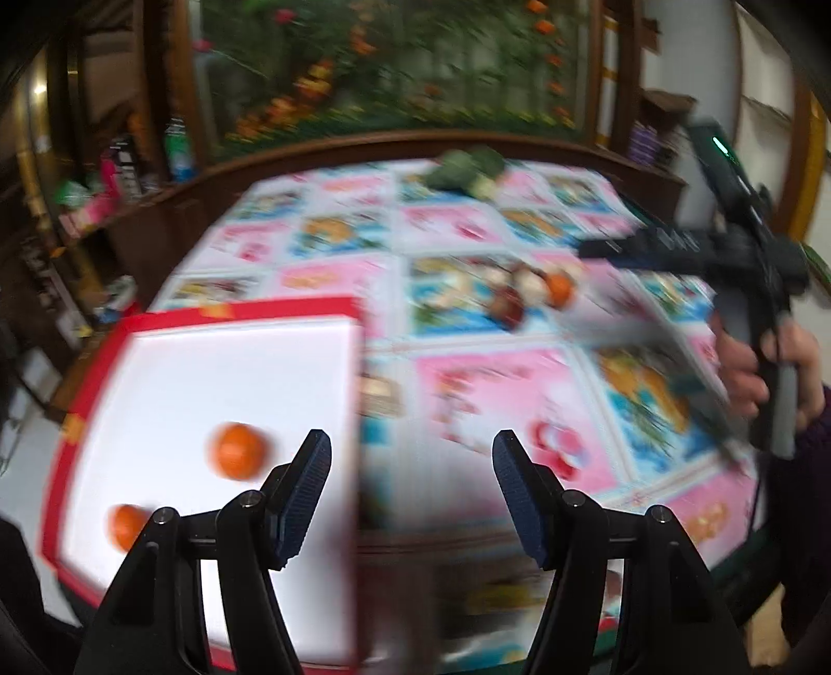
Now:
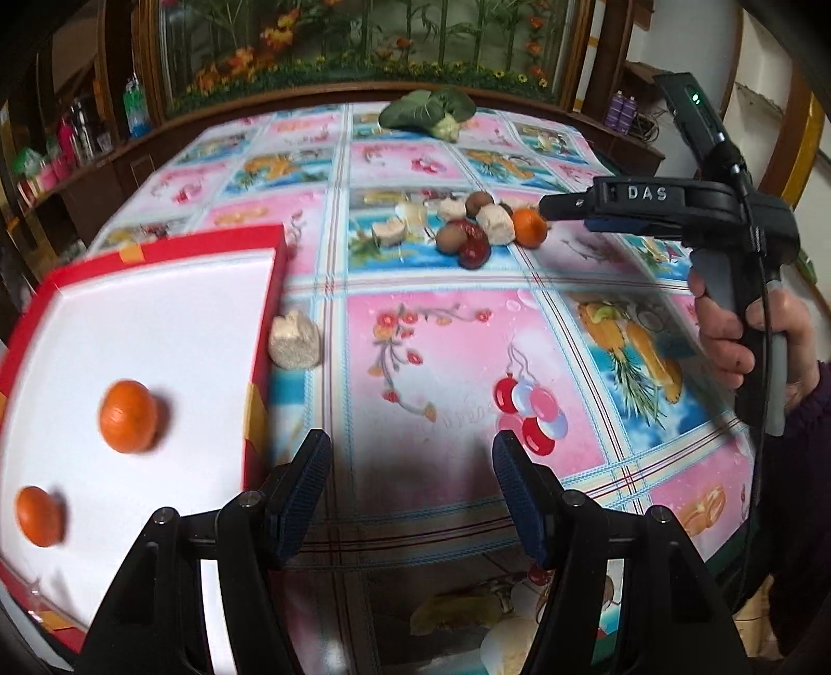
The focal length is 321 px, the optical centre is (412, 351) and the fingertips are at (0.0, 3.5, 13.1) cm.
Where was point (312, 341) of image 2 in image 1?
[393, 397]
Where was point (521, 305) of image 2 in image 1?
[554, 361]
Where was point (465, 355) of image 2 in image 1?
[509, 405]
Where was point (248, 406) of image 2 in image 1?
[342, 445]
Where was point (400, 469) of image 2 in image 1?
[459, 491]
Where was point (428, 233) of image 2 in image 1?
[475, 300]
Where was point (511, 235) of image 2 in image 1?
[545, 300]
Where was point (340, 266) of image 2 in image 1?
[404, 330]
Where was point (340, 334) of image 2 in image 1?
[412, 390]
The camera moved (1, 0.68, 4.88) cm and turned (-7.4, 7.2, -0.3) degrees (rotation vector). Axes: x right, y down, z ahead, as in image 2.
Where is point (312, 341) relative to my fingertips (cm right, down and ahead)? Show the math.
In image 1: (393, 397)
Lens distortion: too large to triangulate
Depth by eye ≈ 14.4 cm
Right of the camera = (x − centre x) × depth ÷ focal length = (312 − 412) × 14.4 ÷ 321 = -4.5 cm
Down from the camera = (y − centre y) × depth ÷ focal length = (341 − 351) × 14.4 ÷ 321 = -0.4 cm
From the fingertips = (right, down, depth) − fingertips = (-4.5, -0.4, 14.4) − (0.0, 3.5, 13.1) = (-4.5, -3.9, 1.3) cm
Between the fingers? no
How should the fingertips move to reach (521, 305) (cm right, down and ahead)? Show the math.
In image 1: (554, 361)
Lens distortion: too large to triangulate
Depth by eye ≈ 19.4 cm
Right of the camera ≈ 7.0 cm
Down from the camera ≈ -2.9 cm
From the fingertips = (right, down, depth) − fingertips = (7.0, -2.9, 19.4) − (0.0, 3.5, 13.1) = (7.0, -6.4, 6.3) cm
Between the fingers? no
